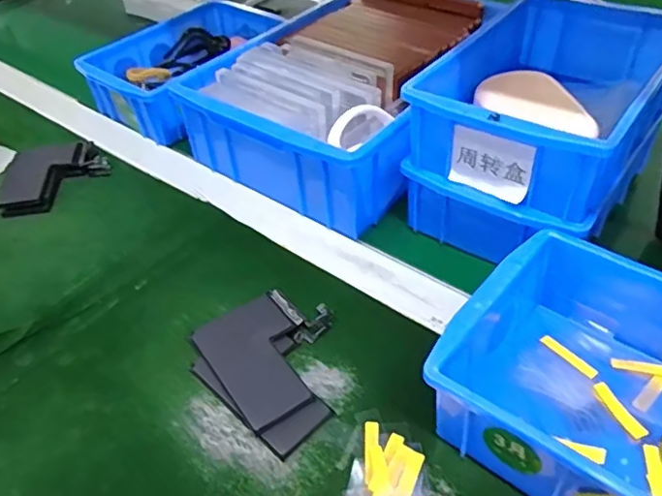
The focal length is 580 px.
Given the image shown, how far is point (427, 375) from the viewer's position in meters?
0.287

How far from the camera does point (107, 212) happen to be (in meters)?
0.490

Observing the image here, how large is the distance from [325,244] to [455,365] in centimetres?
17.7

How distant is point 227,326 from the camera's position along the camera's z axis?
380mm

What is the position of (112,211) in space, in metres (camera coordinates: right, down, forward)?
(-0.188, -0.031, 0.489)

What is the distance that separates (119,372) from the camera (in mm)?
369

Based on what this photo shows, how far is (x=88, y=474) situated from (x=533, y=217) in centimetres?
30.4

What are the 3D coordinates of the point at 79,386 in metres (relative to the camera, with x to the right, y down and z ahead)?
(-0.160, 0.088, 0.361)

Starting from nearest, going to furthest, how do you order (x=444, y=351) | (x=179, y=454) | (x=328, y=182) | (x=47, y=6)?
(x=444, y=351) < (x=179, y=454) < (x=328, y=182) < (x=47, y=6)

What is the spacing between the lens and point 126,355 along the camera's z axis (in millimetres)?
380

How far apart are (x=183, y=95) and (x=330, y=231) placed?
0.168m

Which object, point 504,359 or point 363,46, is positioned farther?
point 363,46

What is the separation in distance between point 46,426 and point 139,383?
0.193ft

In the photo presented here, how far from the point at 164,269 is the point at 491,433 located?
0.861 ft

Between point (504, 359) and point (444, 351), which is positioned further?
point (504, 359)

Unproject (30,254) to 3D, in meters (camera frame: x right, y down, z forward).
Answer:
(-0.249, 0.005, 0.467)

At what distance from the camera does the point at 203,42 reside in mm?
671

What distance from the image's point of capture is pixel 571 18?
1.563 feet

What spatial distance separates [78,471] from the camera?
319 millimetres

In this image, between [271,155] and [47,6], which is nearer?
[271,155]

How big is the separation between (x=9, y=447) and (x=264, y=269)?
0.205 m

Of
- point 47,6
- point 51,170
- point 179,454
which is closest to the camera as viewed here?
point 179,454

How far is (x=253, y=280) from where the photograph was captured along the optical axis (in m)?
0.439
